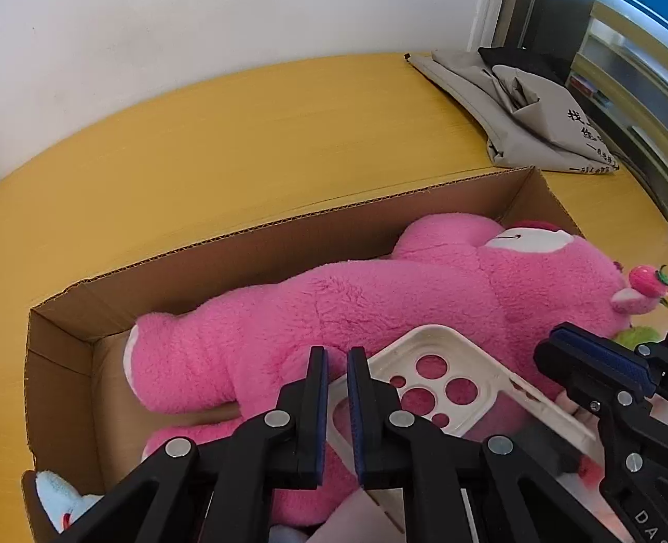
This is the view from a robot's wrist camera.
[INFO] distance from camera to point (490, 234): 211 mm
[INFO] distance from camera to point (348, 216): 209 mm
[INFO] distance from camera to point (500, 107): 403 mm
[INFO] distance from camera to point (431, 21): 519 mm
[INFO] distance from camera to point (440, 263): 185 mm
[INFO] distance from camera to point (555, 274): 150 mm
